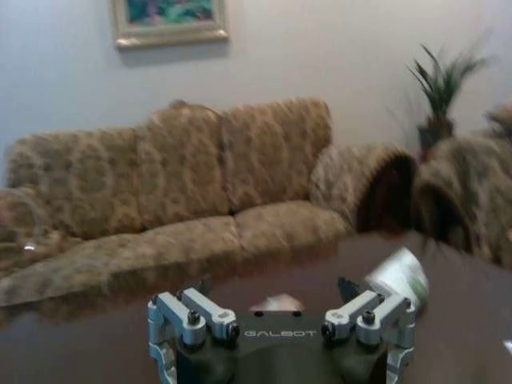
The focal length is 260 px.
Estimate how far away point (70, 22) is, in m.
1.761
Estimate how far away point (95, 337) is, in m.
0.481
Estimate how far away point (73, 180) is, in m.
1.538
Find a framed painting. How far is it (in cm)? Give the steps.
Location: (145, 23)
Edge pixels: (114, 24), (226, 24)
Size in the image = 226 − 114 = 112 px
True size ≈ 77.6 cm
Depth = focal length × true size / size in the image = 260 × 77.6 / 112 = 180.1 cm
